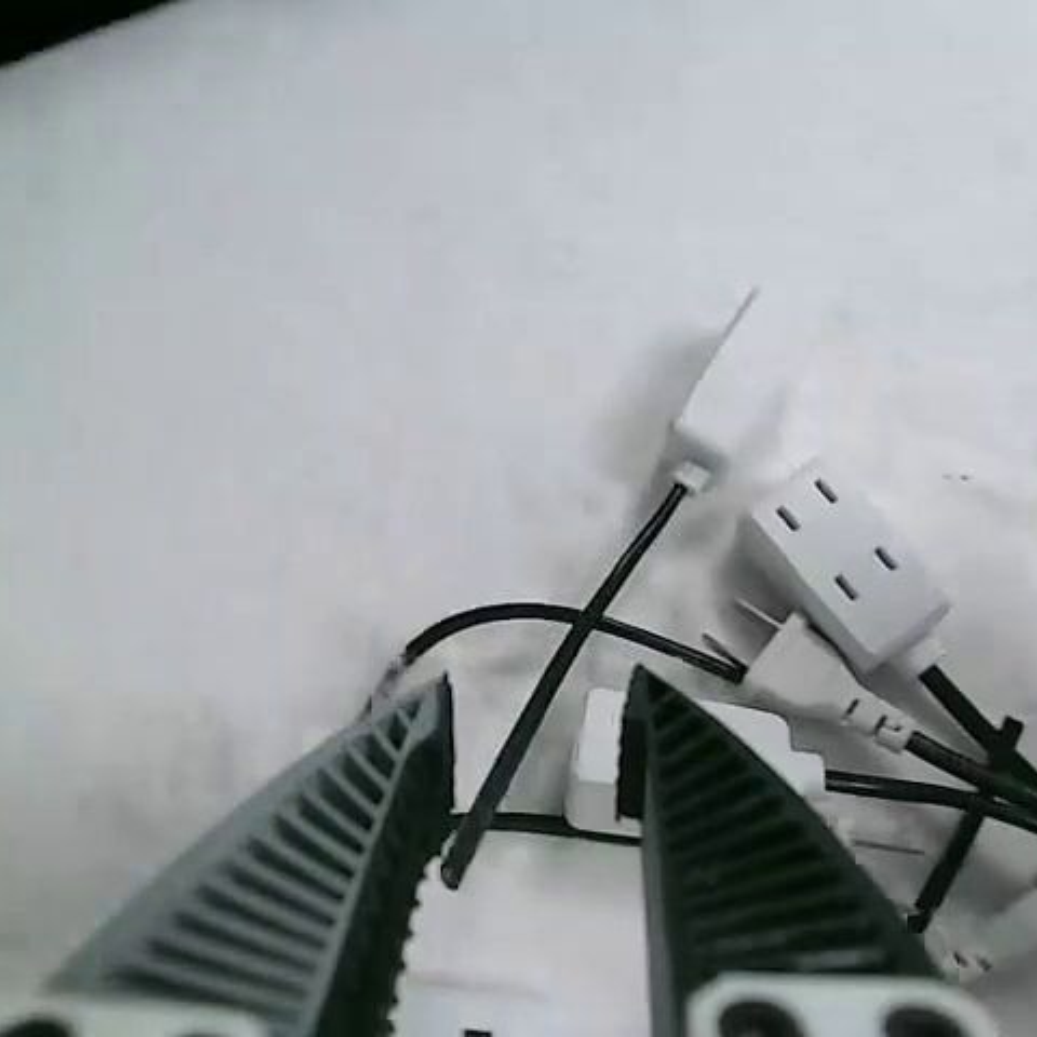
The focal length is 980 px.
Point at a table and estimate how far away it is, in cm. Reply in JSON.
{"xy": [145, 327], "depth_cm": 26.8}
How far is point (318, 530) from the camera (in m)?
0.246
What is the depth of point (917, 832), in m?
0.214
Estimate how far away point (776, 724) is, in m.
0.204
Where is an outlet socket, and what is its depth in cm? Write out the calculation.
Pixel: (845, 567)
Edges: (776, 491), (913, 647)
Apparent size = √((913 - 776)² + (647 - 491)²) = 208 px
Physical size ≈ 4.4 cm
Distance = focal length · physical size / apparent size = 980 · 4.4 / 208 = 20.7 cm
